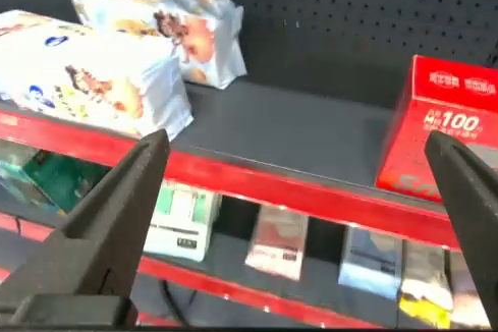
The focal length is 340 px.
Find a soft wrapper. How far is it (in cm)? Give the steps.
Position in the image: (145, 7)
Edges: (75, 7), (238, 45)
Size in pixels = sqrt((238 - 75)**2 + (45 - 7)**2) = 167 px
Actual size ~ 21.2 cm
Distance from the camera = focal length * actual size / size in pixels = 340 * 21.2 / 167 = 43.2 cm
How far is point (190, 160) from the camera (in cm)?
37.5
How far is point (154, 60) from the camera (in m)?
0.317
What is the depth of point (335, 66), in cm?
49.9
